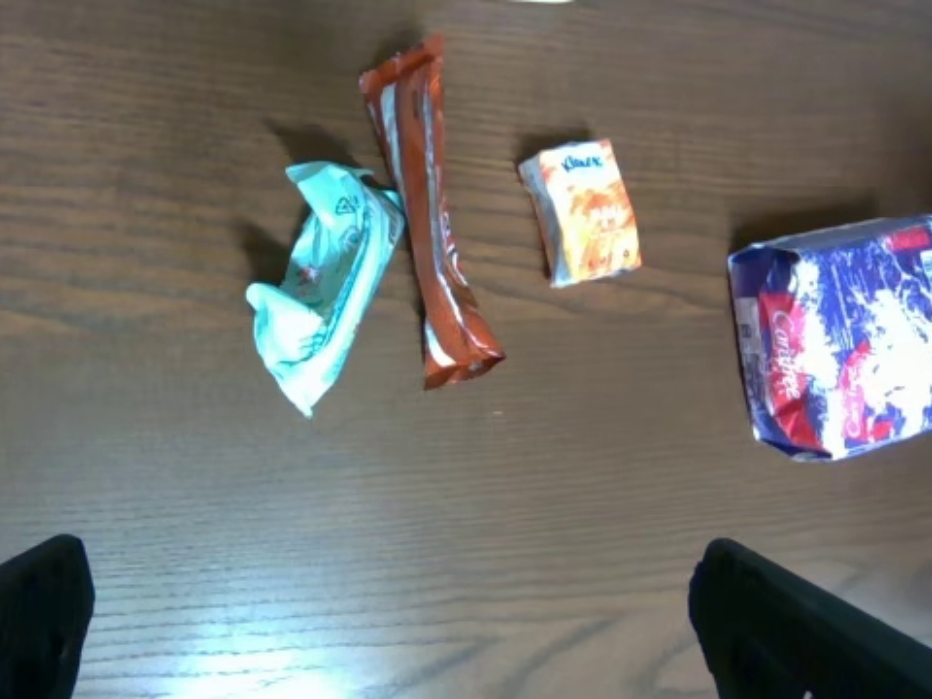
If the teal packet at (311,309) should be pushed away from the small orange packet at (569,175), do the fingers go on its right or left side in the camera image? right
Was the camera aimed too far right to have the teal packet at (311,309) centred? yes
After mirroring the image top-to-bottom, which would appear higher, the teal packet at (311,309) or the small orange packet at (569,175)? the teal packet
